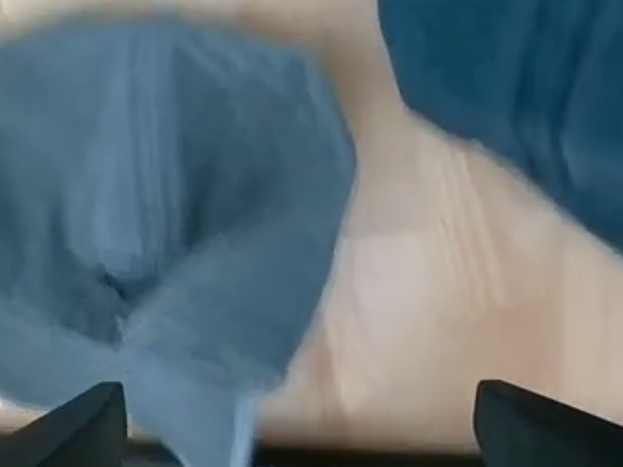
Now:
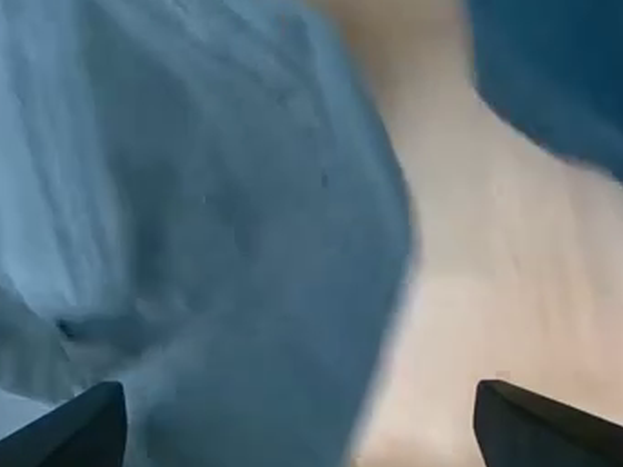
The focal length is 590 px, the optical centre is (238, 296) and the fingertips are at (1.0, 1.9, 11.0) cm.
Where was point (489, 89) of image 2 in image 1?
[405, 95]
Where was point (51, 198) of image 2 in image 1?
[139, 177]
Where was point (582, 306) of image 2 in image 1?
[489, 255]
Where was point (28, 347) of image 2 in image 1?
[95, 306]
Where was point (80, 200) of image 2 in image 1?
[158, 179]
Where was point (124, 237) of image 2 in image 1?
[182, 206]
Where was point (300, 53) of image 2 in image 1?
[301, 81]
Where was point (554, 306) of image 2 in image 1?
[470, 255]
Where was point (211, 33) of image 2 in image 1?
[247, 72]
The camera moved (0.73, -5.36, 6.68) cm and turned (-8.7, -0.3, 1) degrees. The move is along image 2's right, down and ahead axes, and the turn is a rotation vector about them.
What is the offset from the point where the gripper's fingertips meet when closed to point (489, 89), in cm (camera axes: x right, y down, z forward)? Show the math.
In image 1: (405, 95)
Lens distortion: small
Without the rotation = (405, 95) rotated by (8.7, 0.3, -1) degrees = (415, -15)
Parallax in y = -15 - 89 = -104 px
Pixels from centre = -15 - 296 = -311 px
Depth = (focal length · move down - pixels from centre · move ahead) / parallax = (590 · (-5.36) - (-311) · 6.68) / (-104) = (-3162.4 - (-2077.48)) / (-104) = -1084.92 / (-104) = 10.4 cm
Right of the camera = (x - centre x) · depth / focal length = (489 - 238) · 10.4 / 590 = 4.4 cm
Down from the camera = (y - centre y) · depth / focal length = (89 - 296) · 10.4 / 590 = -3.6 cm
From the fingertips = (right, down, depth) - fingertips = (4.4, -3.6, 10.4) - (1.0, 1.9, 11.0) = (3.4, -5.5, -0.6) cm
Is that point where the fingertips would close? no
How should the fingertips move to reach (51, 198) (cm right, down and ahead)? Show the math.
In image 1: (139, 177)
Lens distortion: small
Without the rotation = (139, 177) rotated by (8.7, 0.3, -1) degrees = (135, 82)
Parallax in y = 82 - 198 = -116 px
Pixels from centre = 82 - 296 = -214 px
Depth = (focal length · move down - pixels from centre · move ahead) / parallax = (590 · (-5.36) - (-214) · 6.68) / (-116) = (-3162.4 - (-1429.52)) / (-116) = -1732.88 / (-116) = 14.9 cm
Right of the camera = (x - centre x) · depth / focal length = (51 - 238) · 14.9 / 590 = -4.7 cm
Down from the camera = (y - centre y) · depth / focal length = (198 - 296) · 14.9 / 590 = -2.5 cm
From the fingertips = (right, down, depth) - fingertips = (-4.7, -2.5, 14.9) - (1.0, 1.9, 11.0) = (-5.7, -4.4, 3.9) cm
Is that point where the fingertips would close? no
